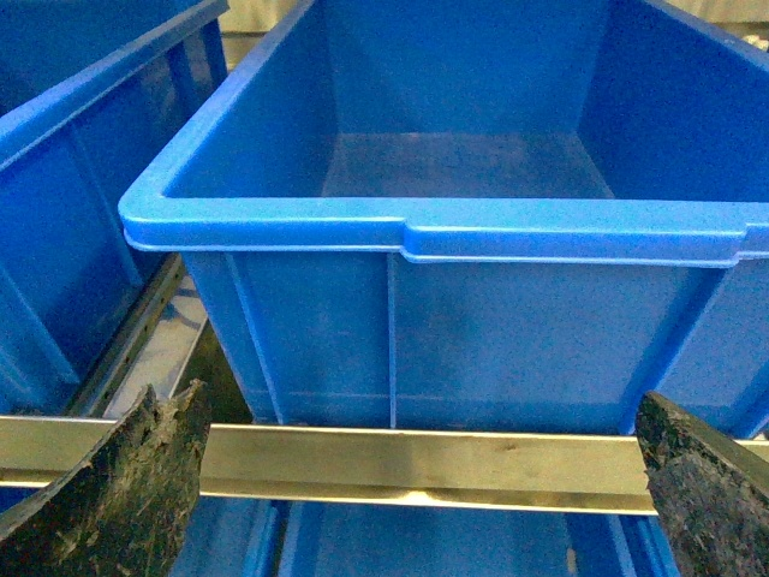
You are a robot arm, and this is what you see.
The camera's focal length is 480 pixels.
Report fingertip-to-blue box @ <508, 277> range.
Options: 43 cm | 10 cm | 21 cm | 89 cm

10 cm

